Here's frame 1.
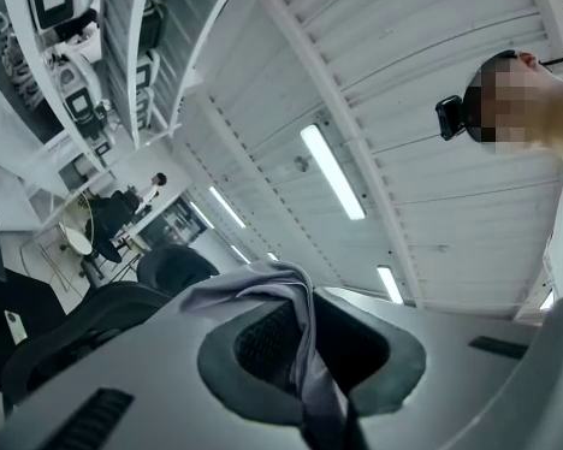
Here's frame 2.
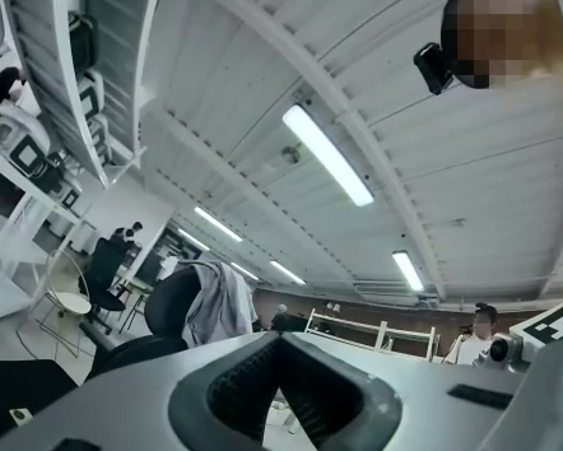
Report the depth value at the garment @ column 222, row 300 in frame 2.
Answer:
Around 1.0 feet.
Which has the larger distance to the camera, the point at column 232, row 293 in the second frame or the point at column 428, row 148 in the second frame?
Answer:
The point at column 428, row 148 in the second frame.
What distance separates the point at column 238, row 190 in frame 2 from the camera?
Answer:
Around 10.8 feet.
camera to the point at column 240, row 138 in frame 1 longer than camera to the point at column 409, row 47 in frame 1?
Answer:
Yep.
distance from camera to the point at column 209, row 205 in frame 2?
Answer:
Around 14.6 feet.
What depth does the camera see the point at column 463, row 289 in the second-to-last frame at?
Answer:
Around 7.1 feet.
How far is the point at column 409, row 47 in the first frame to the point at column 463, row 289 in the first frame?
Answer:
Around 11.7 feet.
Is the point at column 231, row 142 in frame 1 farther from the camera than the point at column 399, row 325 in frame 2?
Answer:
Nope.
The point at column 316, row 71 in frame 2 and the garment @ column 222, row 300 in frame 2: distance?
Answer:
Around 5.7 feet.
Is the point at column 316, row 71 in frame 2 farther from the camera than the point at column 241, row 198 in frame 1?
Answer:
Nope.
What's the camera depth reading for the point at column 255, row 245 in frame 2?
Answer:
Around 16.6 feet.
